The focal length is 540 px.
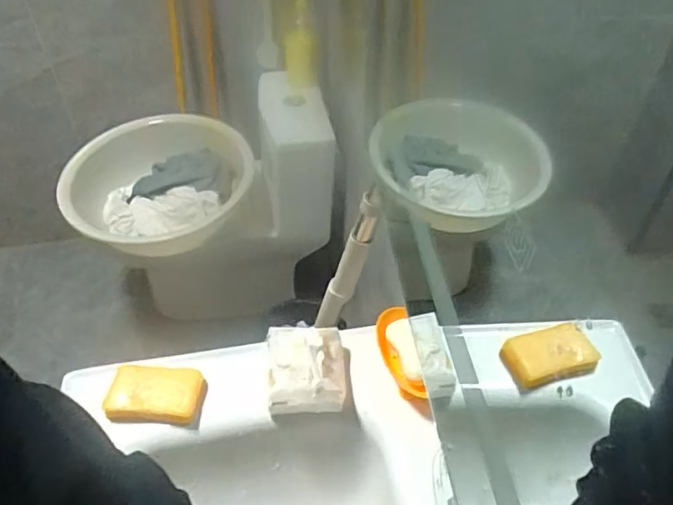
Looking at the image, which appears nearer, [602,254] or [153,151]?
[153,151]

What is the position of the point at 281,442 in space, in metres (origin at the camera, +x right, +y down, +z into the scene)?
(-0.067, 0.233, 0.658)

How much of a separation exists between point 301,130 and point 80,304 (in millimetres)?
931

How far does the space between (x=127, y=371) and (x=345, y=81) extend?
42.37 inches

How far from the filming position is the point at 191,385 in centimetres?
64.3

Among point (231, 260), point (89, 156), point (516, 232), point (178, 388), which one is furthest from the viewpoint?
point (516, 232)

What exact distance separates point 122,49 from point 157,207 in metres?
0.551

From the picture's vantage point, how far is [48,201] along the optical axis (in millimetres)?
1781

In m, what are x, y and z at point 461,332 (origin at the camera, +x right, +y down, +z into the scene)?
(0.165, 0.105, 0.709)

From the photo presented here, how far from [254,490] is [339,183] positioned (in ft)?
3.409

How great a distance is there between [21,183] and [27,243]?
11.06 inches

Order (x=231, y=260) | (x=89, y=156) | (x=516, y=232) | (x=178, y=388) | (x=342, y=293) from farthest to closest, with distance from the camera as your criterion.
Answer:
(x=516, y=232) > (x=231, y=260) > (x=89, y=156) > (x=342, y=293) > (x=178, y=388)

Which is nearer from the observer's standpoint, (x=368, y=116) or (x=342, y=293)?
(x=342, y=293)

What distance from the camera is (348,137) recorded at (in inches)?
63.14

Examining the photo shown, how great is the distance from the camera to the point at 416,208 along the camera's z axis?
4.528 feet

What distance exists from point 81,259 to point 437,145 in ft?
4.040

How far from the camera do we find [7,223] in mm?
1866

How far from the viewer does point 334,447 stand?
65.6cm

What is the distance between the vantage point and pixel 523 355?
0.678m

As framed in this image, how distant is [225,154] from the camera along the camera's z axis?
1.499 meters

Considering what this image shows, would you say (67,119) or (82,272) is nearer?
(67,119)

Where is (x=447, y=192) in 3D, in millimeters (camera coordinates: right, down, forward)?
(283, -151, 1368)

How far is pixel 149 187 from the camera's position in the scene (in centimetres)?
141.6
